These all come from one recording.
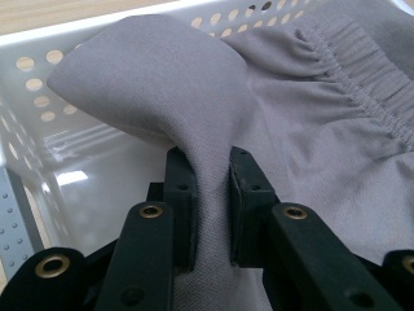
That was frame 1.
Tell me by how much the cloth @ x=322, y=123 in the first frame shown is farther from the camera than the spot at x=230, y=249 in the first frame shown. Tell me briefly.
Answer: About 3.7 inches further away.
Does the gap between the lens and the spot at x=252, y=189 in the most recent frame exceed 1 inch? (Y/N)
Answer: Y
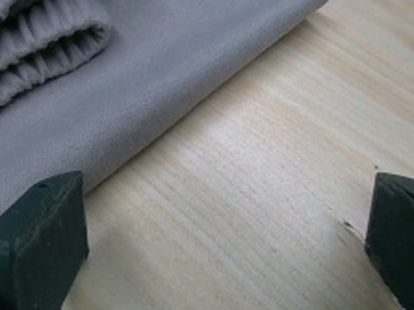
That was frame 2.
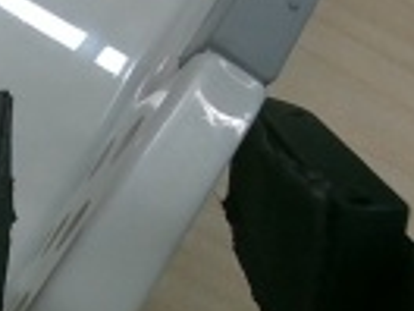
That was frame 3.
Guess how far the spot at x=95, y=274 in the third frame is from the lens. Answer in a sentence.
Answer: The camera is 3.4 inches from the spot at x=95, y=274 in the third frame.
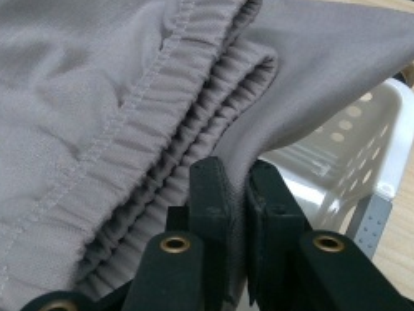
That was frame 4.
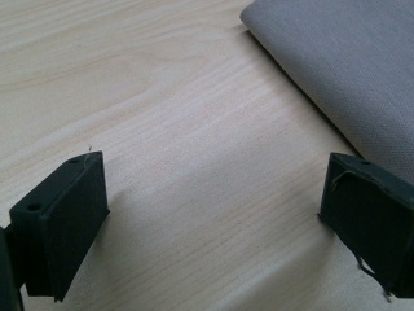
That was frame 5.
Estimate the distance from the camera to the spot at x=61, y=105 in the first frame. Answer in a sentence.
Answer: It's about 6.8 inches away.
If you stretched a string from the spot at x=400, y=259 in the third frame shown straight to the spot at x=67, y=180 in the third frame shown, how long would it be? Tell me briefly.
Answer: Just about 4.1 inches.
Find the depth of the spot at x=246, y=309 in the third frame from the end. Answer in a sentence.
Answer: It's roughly 6.8 inches from the lens.
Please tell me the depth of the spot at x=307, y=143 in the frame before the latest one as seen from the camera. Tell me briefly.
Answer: Maybe 10.4 inches.
